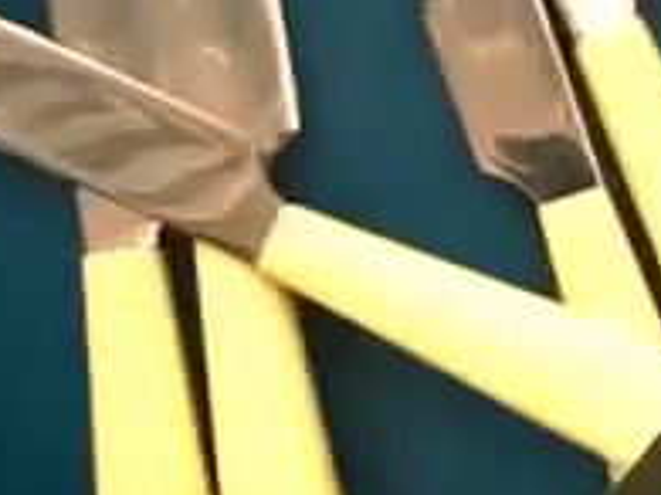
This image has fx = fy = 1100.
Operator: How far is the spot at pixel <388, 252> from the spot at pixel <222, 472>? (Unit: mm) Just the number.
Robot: 36
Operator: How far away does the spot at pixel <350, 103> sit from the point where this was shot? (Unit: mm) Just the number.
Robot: 157
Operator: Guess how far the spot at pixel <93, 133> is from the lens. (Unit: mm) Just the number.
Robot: 159
